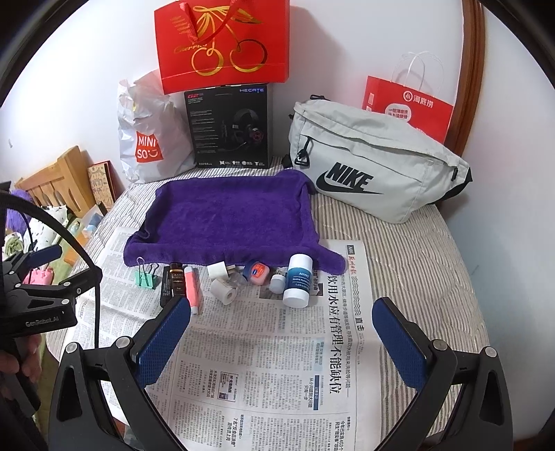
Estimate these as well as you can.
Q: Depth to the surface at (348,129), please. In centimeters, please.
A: 38.7 cm or so.
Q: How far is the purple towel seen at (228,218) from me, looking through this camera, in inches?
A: 16.5 in from the camera.
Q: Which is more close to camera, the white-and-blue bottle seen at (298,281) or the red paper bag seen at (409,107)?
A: The white-and-blue bottle is closer.
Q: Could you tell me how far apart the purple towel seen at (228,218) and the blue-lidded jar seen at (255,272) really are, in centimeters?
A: That's roughly 15.1 cm.
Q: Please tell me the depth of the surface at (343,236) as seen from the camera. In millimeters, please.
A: The surface at (343,236) sits about 394 mm away.
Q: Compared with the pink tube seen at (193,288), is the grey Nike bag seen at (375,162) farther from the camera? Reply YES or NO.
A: YES.
